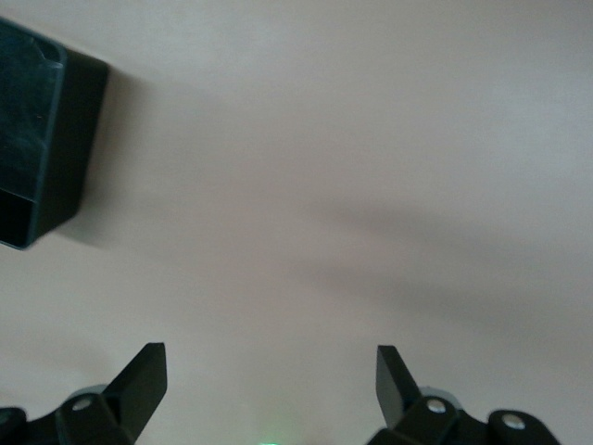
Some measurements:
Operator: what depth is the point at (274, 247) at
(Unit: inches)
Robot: 20.0
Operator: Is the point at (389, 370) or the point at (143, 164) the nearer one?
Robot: point at (389, 370)
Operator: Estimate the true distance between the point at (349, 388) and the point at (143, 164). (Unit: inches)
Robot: 18.1
